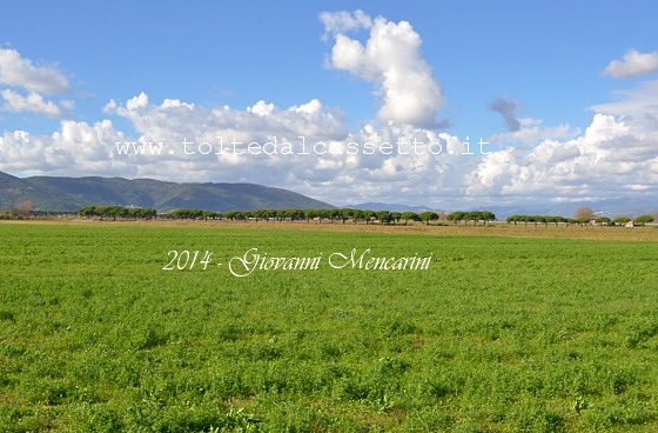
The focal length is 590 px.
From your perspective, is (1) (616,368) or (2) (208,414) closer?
(2) (208,414)

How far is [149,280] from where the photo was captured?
30112mm

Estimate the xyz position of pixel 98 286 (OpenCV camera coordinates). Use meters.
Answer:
(-10.70, 3.25, 26.81)

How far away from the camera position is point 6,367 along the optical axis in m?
13.4

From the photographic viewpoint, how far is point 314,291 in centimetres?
2729

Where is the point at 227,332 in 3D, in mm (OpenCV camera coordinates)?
(-3075, 3494, 17706)

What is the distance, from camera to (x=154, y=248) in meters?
56.0

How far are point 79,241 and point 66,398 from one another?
2303 inches

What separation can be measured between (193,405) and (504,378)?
6.79 meters

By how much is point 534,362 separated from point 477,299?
10.5 m

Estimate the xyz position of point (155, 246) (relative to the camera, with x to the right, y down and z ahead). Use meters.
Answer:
(-17.80, 3.09, 59.60)

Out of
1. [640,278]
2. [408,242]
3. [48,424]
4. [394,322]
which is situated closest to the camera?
[48,424]

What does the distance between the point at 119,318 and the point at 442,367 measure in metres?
10.9

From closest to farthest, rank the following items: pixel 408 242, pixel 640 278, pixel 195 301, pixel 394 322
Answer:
pixel 394 322
pixel 195 301
pixel 640 278
pixel 408 242

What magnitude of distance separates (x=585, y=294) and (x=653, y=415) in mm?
17632

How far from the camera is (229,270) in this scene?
37.6 meters

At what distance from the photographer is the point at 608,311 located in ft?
77.0

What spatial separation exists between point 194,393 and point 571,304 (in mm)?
18542

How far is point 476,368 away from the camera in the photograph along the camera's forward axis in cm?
1436

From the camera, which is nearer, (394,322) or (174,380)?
(174,380)

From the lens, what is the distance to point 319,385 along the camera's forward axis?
12618 mm

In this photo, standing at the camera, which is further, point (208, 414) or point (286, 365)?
point (286, 365)

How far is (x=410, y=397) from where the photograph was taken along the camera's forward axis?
12008 millimetres
